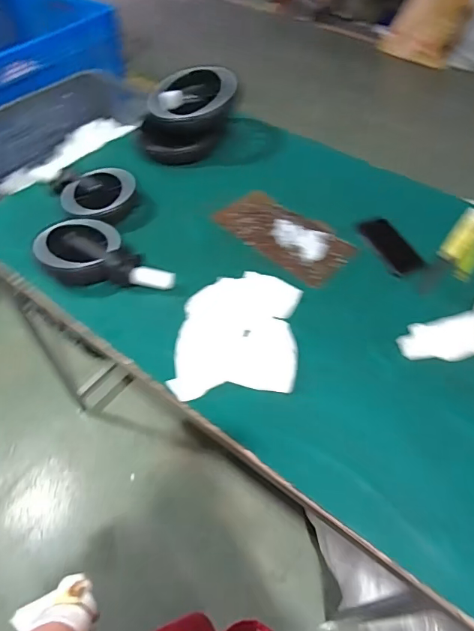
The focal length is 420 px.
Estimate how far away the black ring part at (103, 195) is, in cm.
95.4
